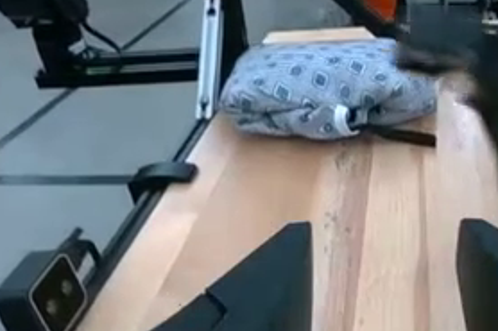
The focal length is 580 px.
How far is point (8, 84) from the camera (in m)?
3.313
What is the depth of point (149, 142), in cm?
252.1
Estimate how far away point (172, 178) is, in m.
0.533
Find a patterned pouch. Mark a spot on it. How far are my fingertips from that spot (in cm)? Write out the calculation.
Where the fingertips would meet: at (383, 243), depth ≈ 10.9 cm
Patterned pouch: at (317, 90), depth ≈ 56.1 cm
Ahead = object depth - fingertip depth = 56.1 - 10.9 = 45.2 cm
Right of the fingertips ≈ -1.9 cm
Down from the fingertips ≈ -7.1 cm
Total distance = √(ahead² + right² + down²) = √(45.2² + (-1.9)² + (-7.1)²) = 45.8 cm
